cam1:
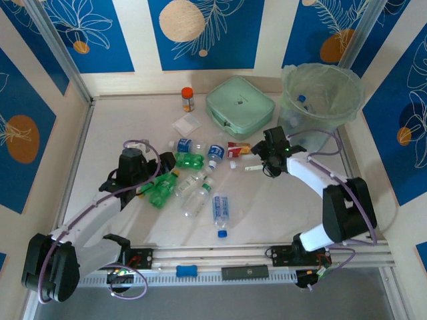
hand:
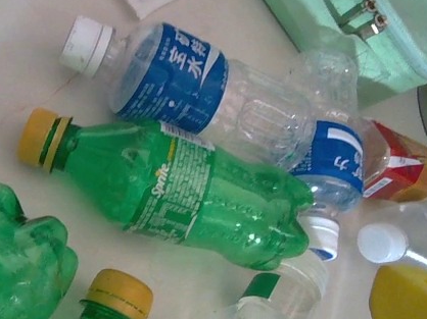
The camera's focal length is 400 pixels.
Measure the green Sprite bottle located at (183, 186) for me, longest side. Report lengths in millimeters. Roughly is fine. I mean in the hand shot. 151 mm or so.
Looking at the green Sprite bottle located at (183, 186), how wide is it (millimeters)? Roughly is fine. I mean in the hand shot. 54 mm
